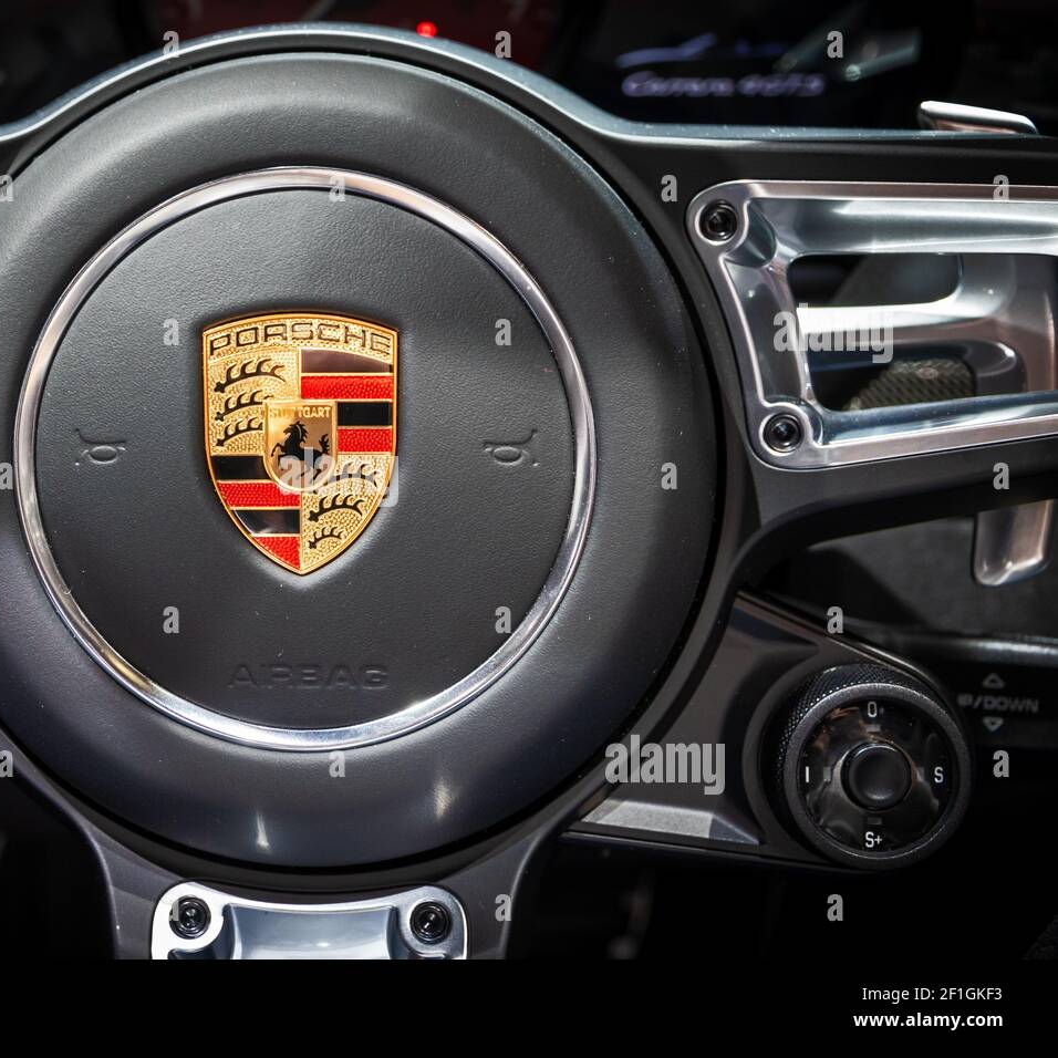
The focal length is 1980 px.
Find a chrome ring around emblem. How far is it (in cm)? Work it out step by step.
Pixel: (415, 707)
Edges: (260, 172), (354, 746)
Size in pixels = sqrt((354 - 260)^2 + (746 - 172)^2) = 582 px
Physical size ≈ 10.0 cm
Depth = focal length * physical size / size in pixels = 1980 * 10.0 / 582 = 34.0 cm
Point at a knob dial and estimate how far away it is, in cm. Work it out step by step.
Pixel: (872, 766)
Edges: (822, 673), (920, 857)
Size in pixels = sqrt((920 - 822)^2 + (857 - 673)^2) = 208 px
Physical size ≈ 3.7 cm
Depth = focal length * physical size / size in pixels = 1980 * 3.7 / 208 = 35.2 cm
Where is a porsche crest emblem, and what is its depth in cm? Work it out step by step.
Pixel: (299, 427)
Edges: (296, 312), (304, 572)
Size in pixels = sqrt((304 - 296)^2 + (572 - 312)^2) = 260 px
Physical size ≈ 4.4 cm
Depth = focal length * physical size / size in pixels = 1980 * 4.4 / 260 = 33.5 cm
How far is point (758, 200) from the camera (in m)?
0.350
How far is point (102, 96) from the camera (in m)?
0.345
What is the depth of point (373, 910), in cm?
35.1
